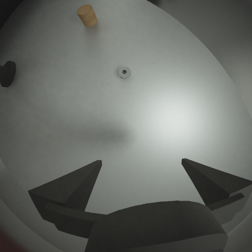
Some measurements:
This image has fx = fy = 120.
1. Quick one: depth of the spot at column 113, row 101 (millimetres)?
roughly 245 mm
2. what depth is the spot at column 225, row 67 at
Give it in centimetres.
roughly 96.2 cm
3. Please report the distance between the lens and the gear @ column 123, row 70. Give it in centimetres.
roughly 22.3 cm
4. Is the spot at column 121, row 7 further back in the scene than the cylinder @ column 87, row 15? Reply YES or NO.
YES
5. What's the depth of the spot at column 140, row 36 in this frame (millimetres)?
roughly 218 mm
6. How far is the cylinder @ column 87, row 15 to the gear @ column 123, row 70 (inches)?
roughly 6.2 in
